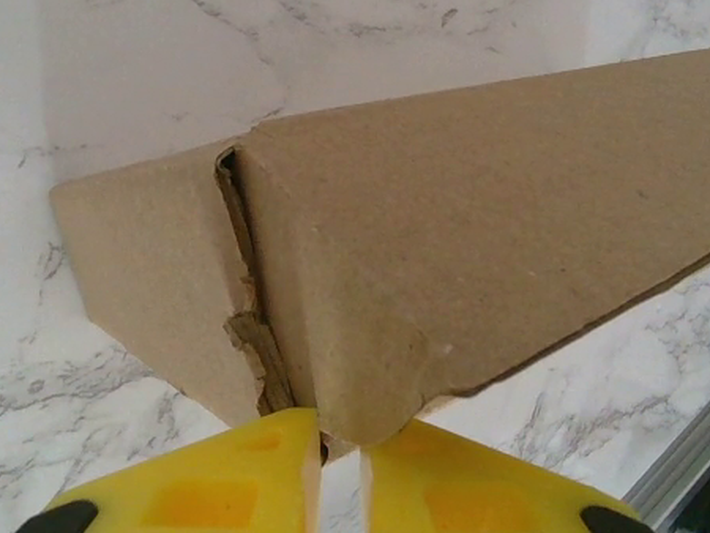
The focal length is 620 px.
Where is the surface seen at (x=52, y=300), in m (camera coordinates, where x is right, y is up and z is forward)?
(-0.108, -0.012, 0.216)

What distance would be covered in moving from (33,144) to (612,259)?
203 millimetres

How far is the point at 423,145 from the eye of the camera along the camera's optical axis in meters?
0.094

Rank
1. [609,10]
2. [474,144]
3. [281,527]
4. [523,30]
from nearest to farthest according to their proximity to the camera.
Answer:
[281,527]
[474,144]
[523,30]
[609,10]

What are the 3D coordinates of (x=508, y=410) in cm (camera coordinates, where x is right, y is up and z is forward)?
(8.3, -7.8, 34.0)

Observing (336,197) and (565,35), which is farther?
(565,35)

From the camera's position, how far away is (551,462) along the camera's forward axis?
1.185 ft

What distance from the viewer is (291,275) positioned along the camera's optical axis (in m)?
0.087

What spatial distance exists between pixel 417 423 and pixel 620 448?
36.0cm

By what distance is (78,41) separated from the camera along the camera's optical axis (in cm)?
22.0

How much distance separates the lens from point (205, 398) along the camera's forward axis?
0.443 feet

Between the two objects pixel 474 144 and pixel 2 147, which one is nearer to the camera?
pixel 474 144

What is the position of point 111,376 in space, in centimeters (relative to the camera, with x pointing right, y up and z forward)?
(-9.1, -4.1, 22.7)

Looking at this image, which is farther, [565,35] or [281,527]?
[565,35]

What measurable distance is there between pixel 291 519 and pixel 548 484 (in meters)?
0.029

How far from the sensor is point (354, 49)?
28.6 cm

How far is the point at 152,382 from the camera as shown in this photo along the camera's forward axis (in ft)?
0.773

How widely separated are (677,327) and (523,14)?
0.238 m

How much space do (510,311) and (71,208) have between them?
0.159 metres

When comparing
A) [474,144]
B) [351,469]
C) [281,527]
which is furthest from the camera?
[351,469]

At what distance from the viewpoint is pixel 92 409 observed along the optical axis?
0.734ft

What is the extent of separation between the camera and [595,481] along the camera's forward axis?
1.254ft
